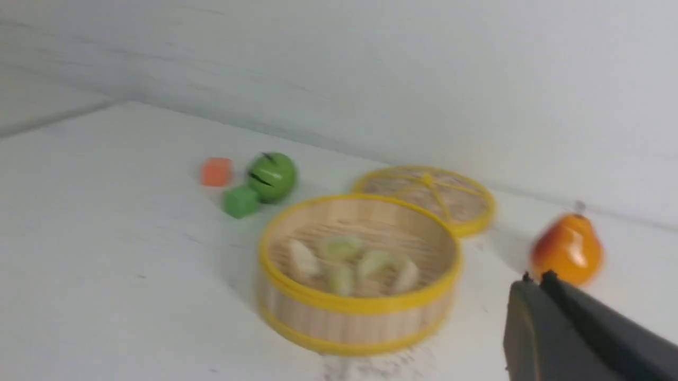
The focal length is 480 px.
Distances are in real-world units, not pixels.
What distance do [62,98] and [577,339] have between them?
129.7 centimetres

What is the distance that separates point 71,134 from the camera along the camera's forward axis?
941mm

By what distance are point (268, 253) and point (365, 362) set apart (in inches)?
6.00

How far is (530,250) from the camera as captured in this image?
584mm

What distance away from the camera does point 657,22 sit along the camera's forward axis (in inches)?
24.99

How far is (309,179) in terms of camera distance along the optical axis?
2.659 feet

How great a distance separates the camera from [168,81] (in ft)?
3.61

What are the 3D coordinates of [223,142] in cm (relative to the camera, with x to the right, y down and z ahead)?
(-24.5, -11.3, 94.2)

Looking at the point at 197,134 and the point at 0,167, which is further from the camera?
the point at 197,134

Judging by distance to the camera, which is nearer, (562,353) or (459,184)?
(562,353)

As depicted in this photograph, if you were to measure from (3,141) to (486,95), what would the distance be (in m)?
0.87

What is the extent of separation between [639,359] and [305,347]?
0.41 meters

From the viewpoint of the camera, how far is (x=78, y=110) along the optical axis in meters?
1.08

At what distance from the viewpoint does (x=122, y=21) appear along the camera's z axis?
109.2cm

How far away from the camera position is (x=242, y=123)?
1041mm

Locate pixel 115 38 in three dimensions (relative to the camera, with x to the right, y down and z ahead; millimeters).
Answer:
(-544, -375, 1126)

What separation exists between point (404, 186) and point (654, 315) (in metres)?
0.35

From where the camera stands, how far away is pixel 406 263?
0.52 meters

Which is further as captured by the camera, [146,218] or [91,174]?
[91,174]

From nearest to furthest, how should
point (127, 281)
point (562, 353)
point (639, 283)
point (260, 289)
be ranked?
1. point (562, 353)
2. point (260, 289)
3. point (127, 281)
4. point (639, 283)

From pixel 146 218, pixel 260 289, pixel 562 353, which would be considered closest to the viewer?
pixel 562 353

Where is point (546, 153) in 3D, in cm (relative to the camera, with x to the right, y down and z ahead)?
(31.6, -7.3, 77.1)

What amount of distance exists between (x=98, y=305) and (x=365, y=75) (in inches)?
22.47
